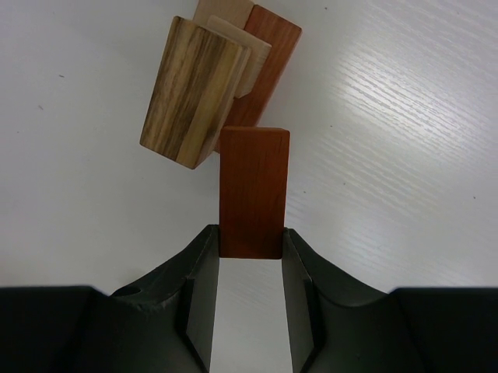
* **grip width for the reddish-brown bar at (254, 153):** 29mm
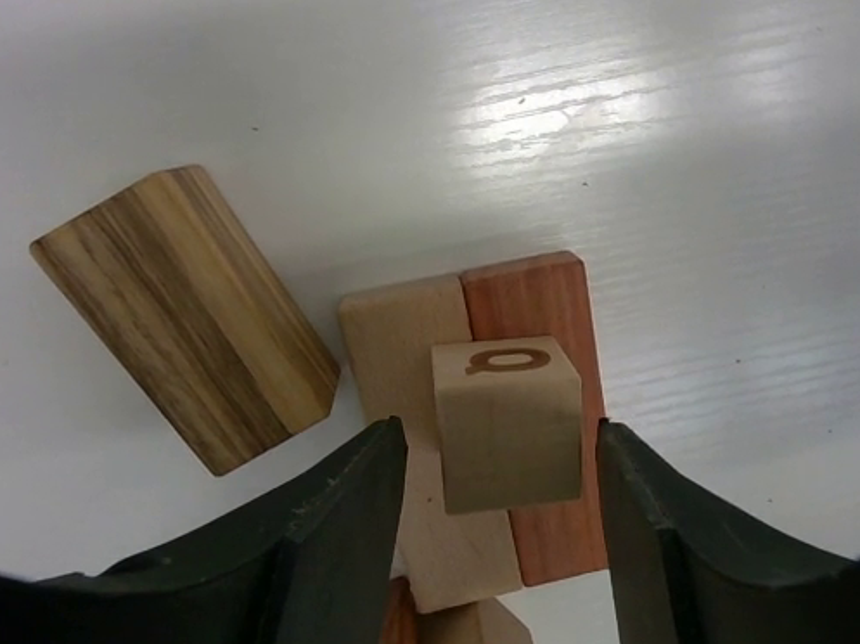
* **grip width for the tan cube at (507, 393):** 30mm
